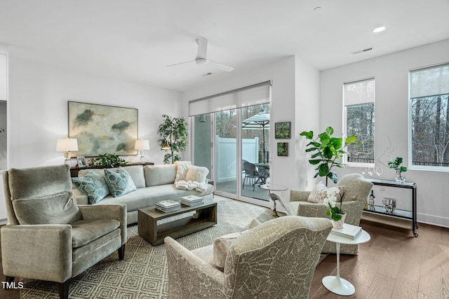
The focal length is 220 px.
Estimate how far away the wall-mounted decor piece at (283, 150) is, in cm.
414.5
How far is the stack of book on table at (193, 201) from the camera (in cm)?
321.1
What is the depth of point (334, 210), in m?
1.840
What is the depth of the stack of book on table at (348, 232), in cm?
188.4
